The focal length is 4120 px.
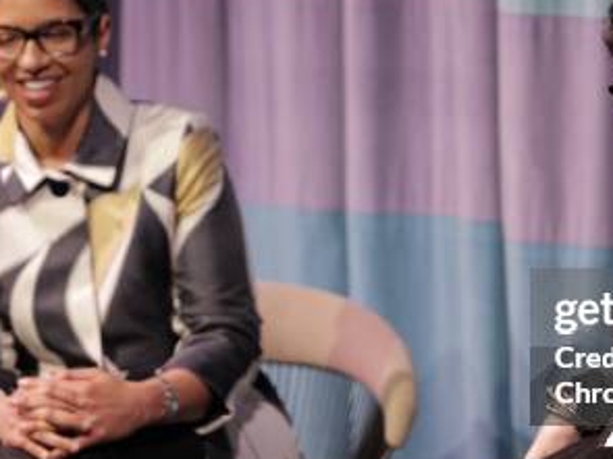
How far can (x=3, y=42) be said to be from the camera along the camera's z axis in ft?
20.1

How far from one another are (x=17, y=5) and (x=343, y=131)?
1688 millimetres

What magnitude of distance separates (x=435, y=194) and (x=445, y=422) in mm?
420

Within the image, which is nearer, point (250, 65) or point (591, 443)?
point (591, 443)

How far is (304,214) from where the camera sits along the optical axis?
7.76m

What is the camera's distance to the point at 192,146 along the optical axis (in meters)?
6.21

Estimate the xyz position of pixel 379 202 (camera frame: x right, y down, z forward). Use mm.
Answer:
(134, -50, 7601)

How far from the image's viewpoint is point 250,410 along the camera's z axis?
6264mm

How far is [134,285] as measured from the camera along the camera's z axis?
6.14m

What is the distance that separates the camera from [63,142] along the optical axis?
6285 mm

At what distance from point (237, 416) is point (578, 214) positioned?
1.13 meters

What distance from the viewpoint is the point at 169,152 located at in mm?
6210

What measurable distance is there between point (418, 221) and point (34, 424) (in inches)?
76.9

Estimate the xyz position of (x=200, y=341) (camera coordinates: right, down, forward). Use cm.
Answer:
(-16, 16, 603)

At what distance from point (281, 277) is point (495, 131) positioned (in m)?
0.66

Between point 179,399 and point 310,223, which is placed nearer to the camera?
point 179,399

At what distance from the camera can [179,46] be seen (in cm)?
793

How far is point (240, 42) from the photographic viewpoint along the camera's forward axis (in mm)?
7860

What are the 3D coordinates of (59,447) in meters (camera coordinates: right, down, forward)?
(-0.34, 0.30, 5.66)

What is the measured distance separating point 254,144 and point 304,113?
16 cm

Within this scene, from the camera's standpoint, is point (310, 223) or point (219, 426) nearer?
point (219, 426)
